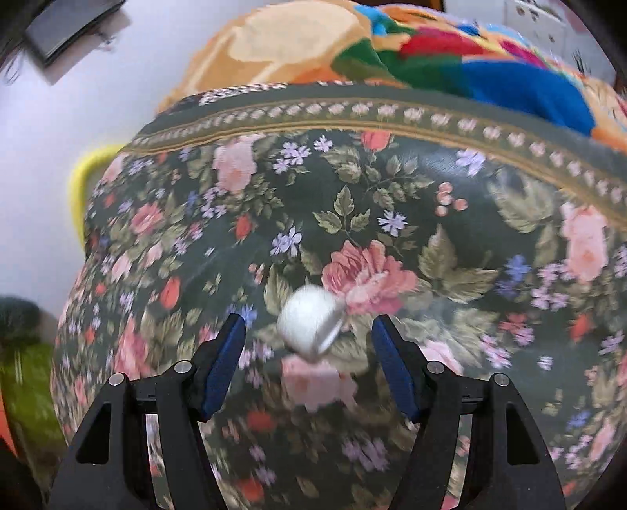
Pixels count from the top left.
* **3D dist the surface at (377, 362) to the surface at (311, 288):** 0.059m
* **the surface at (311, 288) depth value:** 0.131m
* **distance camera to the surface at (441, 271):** 0.124m
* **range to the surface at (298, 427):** 0.128m
